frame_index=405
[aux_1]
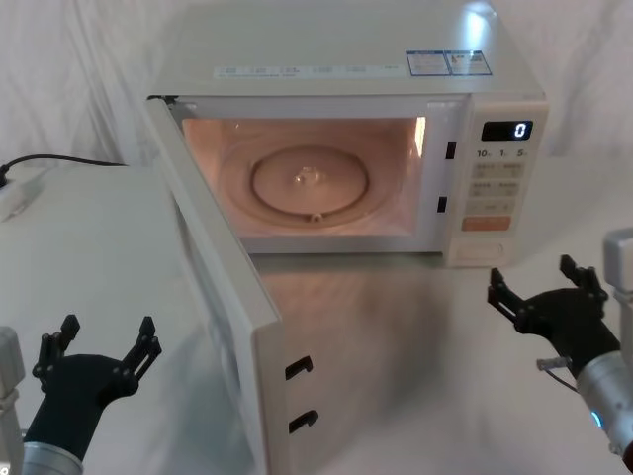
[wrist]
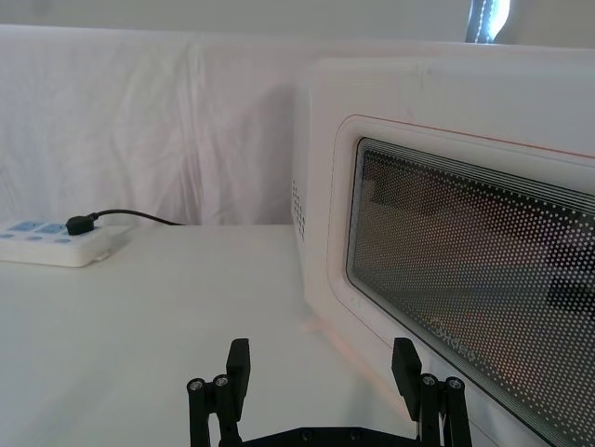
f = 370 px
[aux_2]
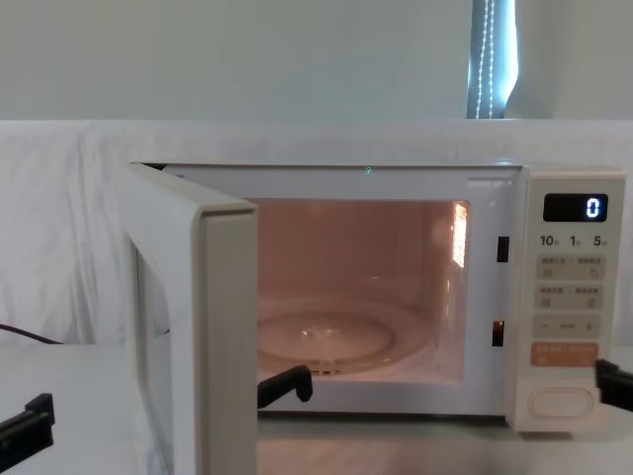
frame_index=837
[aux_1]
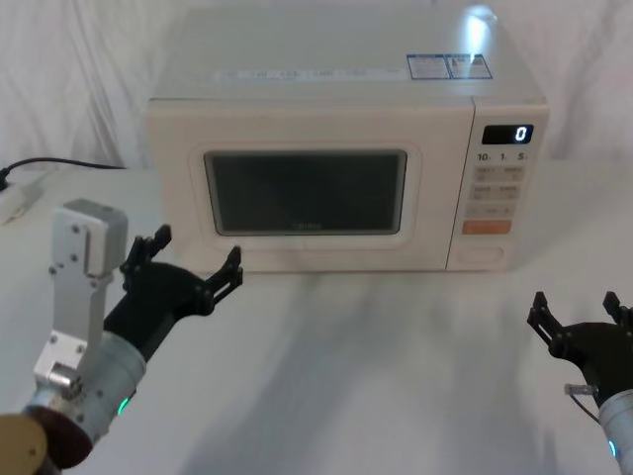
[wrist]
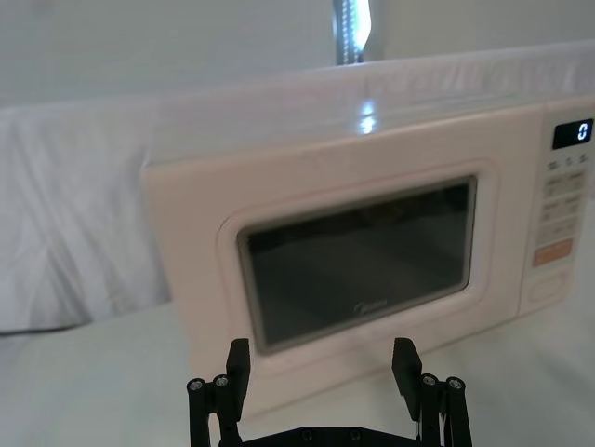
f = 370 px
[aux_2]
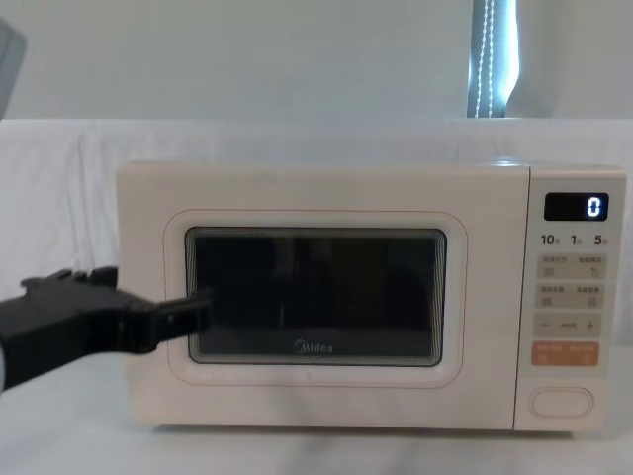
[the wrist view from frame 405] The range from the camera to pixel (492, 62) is 18.1 cm.
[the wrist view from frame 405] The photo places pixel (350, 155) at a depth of 29.5 cm.
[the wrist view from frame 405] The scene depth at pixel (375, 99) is 25.3 cm.
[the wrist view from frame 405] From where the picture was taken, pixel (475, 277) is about 21.5 cm away.
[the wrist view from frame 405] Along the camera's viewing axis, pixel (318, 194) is 33.3 cm out.
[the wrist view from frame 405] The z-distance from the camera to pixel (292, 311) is 39.7 cm.
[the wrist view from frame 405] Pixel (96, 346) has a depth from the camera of 33.5 cm.
